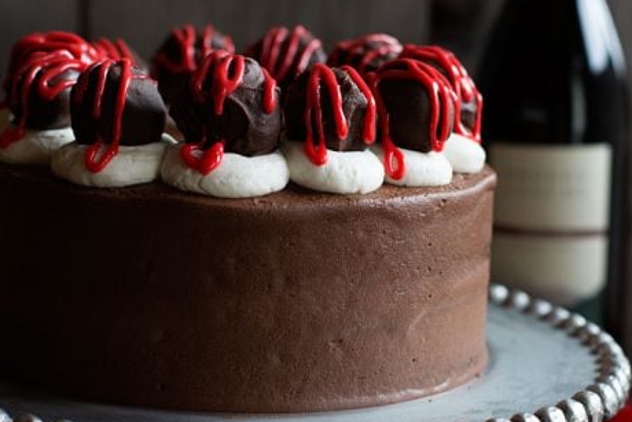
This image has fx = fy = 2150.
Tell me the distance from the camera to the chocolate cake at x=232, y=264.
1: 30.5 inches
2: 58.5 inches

1

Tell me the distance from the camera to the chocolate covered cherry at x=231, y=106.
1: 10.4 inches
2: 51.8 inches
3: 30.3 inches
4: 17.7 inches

3

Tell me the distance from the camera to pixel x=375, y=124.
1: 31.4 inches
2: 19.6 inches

1

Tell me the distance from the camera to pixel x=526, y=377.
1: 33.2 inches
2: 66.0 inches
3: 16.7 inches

1

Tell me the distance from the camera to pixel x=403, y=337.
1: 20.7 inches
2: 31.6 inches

2

